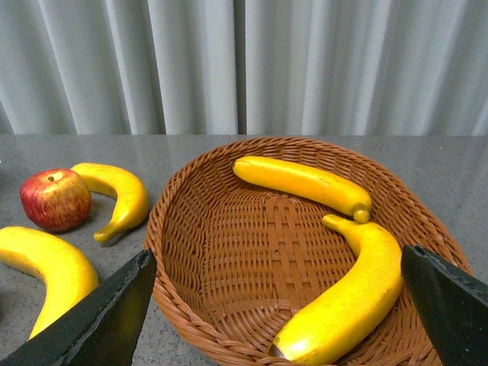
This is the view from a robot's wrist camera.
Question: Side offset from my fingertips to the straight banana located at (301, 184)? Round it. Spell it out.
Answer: Right six centimetres.

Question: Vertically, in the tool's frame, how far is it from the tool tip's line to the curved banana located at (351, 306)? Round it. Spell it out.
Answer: Down eleven centimetres.

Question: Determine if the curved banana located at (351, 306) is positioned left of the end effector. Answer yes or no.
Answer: No.

